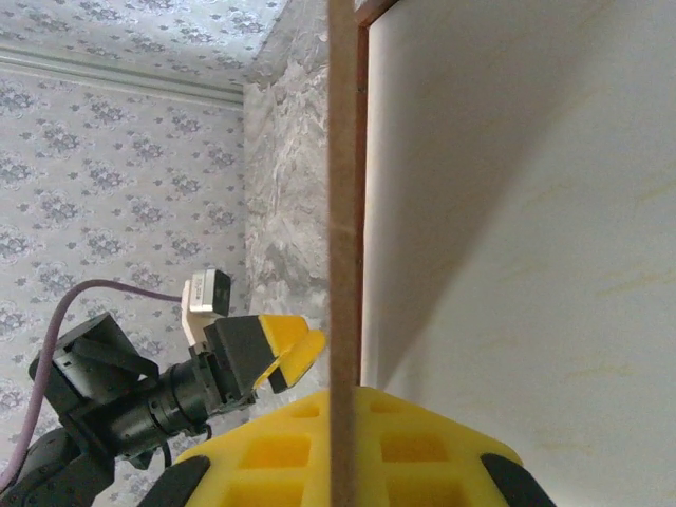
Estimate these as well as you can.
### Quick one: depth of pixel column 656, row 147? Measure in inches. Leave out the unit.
6.7

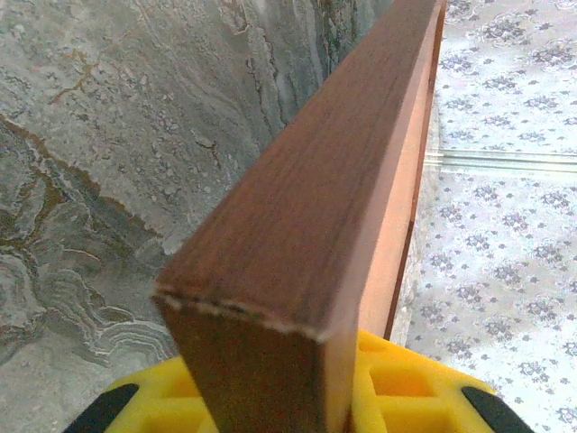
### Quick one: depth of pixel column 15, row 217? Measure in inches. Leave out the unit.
4.2

